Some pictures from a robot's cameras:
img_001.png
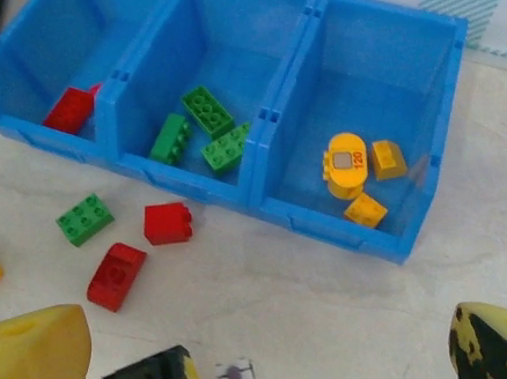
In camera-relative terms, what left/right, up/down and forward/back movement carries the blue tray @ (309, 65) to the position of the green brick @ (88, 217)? Left 229mm, down 159mm, back 12mm
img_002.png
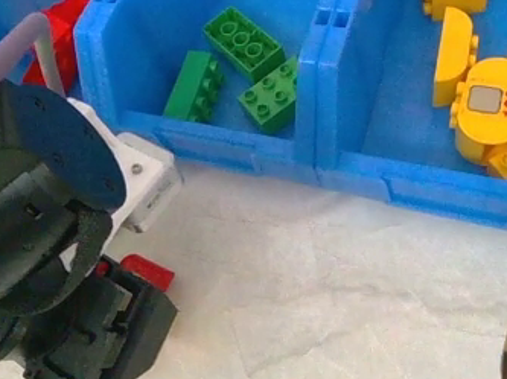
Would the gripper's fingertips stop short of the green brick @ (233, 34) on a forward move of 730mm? No
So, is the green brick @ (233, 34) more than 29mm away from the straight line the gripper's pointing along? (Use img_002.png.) Yes
